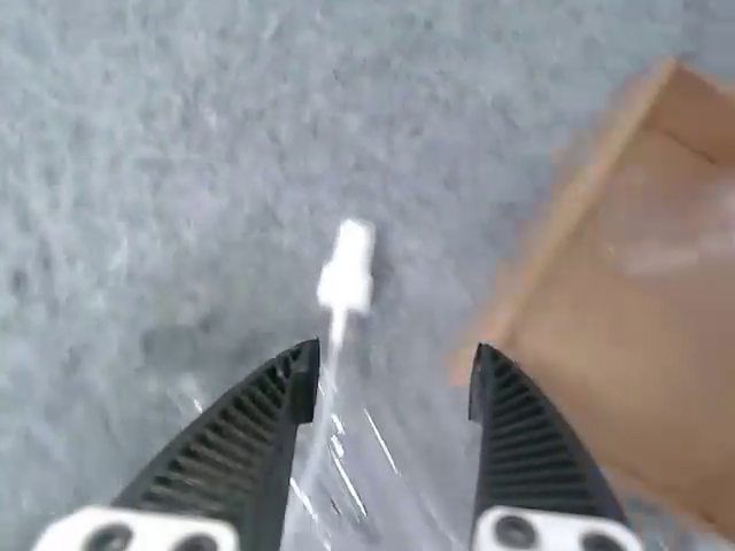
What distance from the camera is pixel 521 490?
8.5cm

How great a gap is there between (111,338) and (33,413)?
0.053 metres

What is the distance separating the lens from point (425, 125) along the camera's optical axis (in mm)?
311

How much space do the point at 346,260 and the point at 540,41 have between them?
190mm

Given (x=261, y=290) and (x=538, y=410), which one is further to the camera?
(x=261, y=290)

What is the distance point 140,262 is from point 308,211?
95mm

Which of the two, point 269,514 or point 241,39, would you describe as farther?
point 241,39

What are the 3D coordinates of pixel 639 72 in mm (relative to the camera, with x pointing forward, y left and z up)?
(325, -164, 127)

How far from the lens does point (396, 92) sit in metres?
0.313

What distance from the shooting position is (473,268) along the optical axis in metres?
0.296

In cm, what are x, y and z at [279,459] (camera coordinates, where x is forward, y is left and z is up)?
(9.8, 1.8, -3.5)

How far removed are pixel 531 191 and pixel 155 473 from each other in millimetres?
270

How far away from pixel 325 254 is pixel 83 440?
15.5 centimetres

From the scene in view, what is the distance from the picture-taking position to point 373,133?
30.9cm

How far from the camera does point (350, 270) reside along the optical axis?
279 millimetres

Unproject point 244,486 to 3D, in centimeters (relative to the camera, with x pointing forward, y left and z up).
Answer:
(8.4, 2.2, -3.4)

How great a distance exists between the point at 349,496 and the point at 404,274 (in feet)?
0.404

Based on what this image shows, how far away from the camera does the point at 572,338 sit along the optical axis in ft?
0.958

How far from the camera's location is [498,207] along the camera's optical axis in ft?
0.998

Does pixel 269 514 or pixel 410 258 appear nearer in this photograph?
pixel 269 514

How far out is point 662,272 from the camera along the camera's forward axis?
0.983 ft
